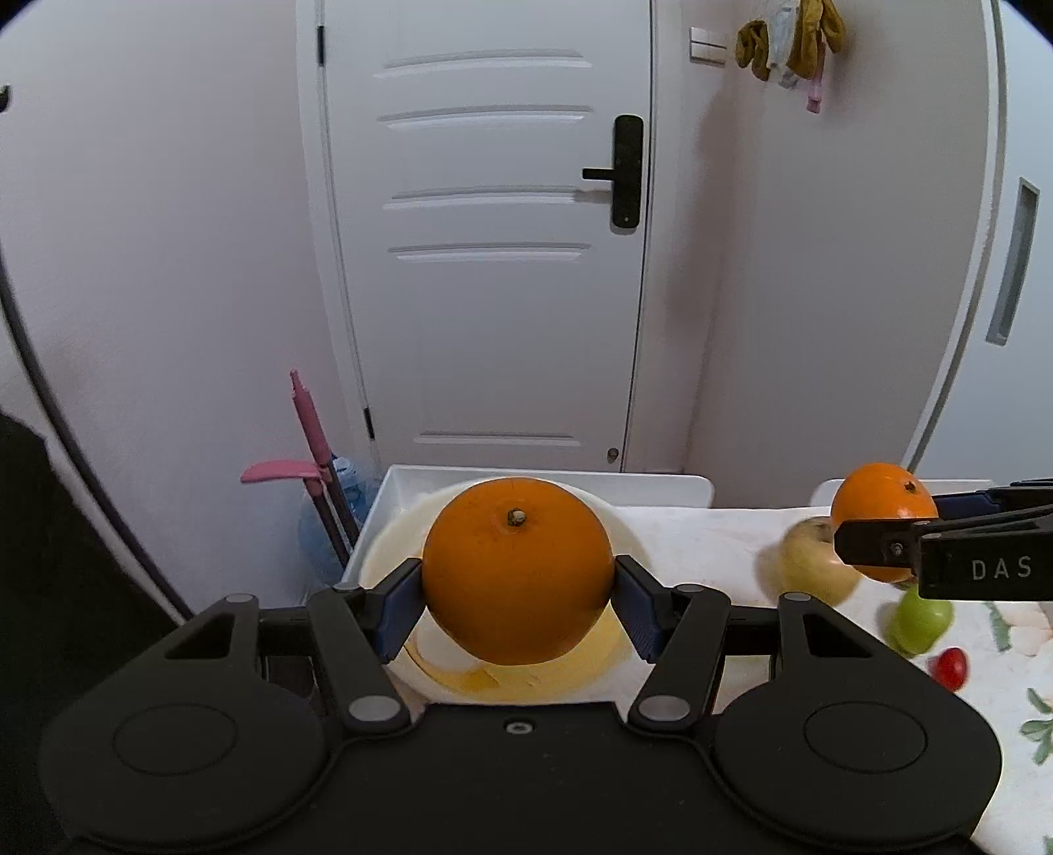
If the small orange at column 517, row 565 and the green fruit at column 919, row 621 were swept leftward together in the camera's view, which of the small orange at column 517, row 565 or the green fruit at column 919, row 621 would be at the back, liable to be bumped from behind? the green fruit
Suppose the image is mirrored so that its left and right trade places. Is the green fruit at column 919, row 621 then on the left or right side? left
